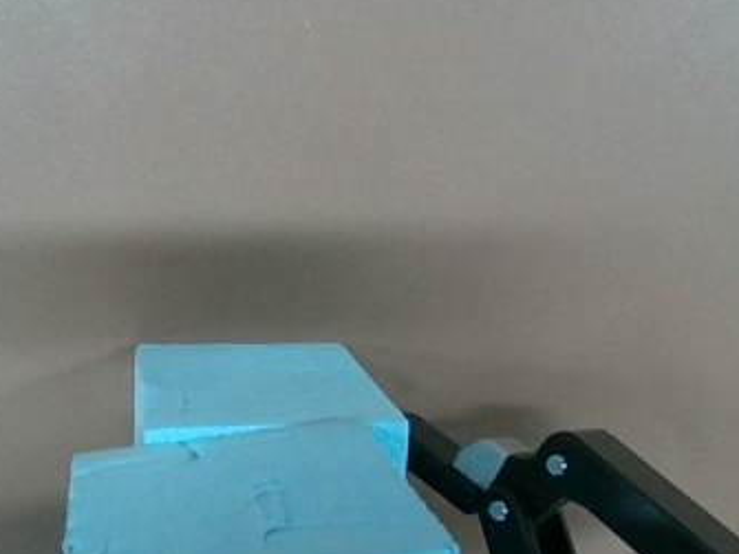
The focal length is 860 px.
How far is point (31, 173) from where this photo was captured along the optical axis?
0.701ft

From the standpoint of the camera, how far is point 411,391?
10.27 inches

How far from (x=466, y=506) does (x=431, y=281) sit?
6.8 cm

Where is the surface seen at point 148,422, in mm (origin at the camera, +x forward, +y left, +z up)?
(179, 47, -31)

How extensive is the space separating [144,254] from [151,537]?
0.347 ft

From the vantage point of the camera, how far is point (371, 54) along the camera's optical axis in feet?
0.770

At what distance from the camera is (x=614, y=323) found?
0.278 metres

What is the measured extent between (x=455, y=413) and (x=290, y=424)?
3.63 inches

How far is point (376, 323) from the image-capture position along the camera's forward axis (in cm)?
25.2

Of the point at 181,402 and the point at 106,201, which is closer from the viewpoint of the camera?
the point at 181,402

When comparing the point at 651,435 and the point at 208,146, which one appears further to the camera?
the point at 651,435

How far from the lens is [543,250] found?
264mm

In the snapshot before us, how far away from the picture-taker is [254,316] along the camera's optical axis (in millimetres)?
240

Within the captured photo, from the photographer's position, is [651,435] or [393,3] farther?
[651,435]

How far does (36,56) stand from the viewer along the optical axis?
0.208m

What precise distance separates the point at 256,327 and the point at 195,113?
6.1cm

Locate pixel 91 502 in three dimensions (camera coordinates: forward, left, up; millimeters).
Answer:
(147, 49, -40)

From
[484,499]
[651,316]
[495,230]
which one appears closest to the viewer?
[484,499]

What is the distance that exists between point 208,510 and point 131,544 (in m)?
0.016

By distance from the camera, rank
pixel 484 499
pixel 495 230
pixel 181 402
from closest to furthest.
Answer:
pixel 181 402 < pixel 484 499 < pixel 495 230

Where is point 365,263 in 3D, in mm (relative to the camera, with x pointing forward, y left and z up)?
(247, 2, 4)

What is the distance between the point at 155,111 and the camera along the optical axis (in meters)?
0.220

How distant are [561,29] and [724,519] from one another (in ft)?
0.602
